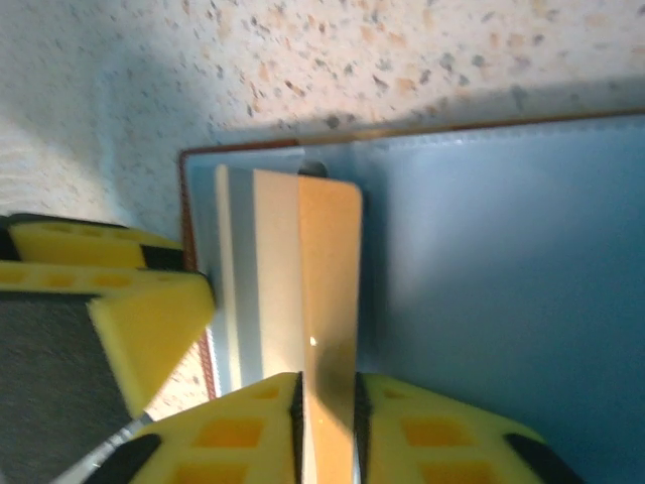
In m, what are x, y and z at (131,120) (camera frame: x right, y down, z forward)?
(-0.079, -0.052, 0.161)

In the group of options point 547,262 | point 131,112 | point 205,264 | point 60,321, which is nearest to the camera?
point 547,262

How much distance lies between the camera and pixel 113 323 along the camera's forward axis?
9.4 cm

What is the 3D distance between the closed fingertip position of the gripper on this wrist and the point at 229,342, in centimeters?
5.2

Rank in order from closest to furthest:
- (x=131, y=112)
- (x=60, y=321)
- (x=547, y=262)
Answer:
1. (x=547, y=262)
2. (x=60, y=321)
3. (x=131, y=112)

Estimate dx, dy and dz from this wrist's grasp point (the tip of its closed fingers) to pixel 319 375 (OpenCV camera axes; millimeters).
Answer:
(-2, -4, 1)

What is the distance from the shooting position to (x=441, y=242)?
72 mm

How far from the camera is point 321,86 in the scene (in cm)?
9.5

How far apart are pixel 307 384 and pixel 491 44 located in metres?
0.084

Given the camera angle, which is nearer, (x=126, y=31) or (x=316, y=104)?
(x=316, y=104)

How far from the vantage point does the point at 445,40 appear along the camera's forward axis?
74mm

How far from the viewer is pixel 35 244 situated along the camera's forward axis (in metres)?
0.129

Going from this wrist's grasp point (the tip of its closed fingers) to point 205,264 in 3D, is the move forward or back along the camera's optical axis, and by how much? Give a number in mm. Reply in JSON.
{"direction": "forward", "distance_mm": 39}

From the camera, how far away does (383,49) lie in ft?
0.271

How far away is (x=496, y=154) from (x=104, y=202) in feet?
0.645

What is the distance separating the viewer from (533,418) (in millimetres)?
67

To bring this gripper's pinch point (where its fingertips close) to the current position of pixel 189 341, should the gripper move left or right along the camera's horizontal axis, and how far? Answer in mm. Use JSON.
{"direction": "left", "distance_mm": 42}

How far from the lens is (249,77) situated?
11.1 centimetres

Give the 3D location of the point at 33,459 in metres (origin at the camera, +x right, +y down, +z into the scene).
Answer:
(-0.071, 0.052, 0.095)

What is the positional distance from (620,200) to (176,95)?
0.431 feet

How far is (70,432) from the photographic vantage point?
0.097 metres

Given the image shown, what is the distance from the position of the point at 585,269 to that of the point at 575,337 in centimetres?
1.1

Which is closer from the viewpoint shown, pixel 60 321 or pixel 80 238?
pixel 60 321

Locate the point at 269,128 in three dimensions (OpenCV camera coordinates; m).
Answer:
(-0.015, -0.033, 0.110)

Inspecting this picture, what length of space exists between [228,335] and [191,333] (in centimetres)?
1.5

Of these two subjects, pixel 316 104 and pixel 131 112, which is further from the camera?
pixel 131 112
